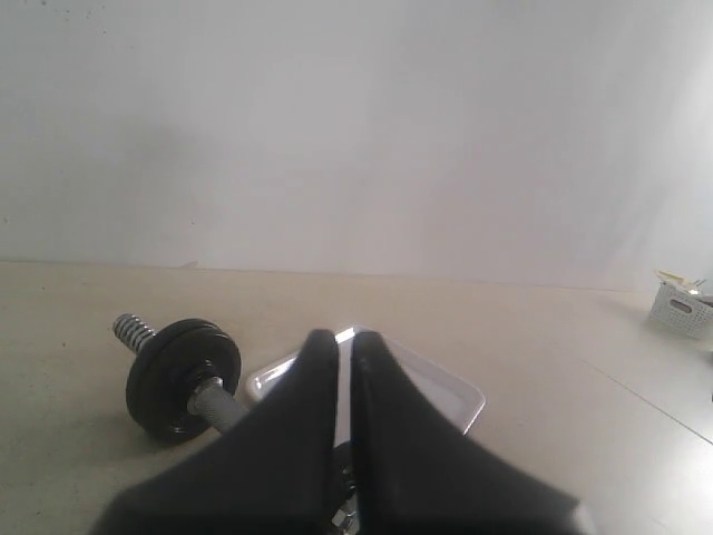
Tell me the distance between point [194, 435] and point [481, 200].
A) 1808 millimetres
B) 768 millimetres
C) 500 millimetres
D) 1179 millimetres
B
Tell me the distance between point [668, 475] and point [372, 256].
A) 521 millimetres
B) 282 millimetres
A
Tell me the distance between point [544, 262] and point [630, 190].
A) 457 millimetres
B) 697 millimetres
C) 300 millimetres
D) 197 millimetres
C
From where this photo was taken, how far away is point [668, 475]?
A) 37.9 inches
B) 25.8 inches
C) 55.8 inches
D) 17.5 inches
B
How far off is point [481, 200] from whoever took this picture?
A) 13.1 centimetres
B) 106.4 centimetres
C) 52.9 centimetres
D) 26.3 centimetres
B
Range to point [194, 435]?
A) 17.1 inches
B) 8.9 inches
A
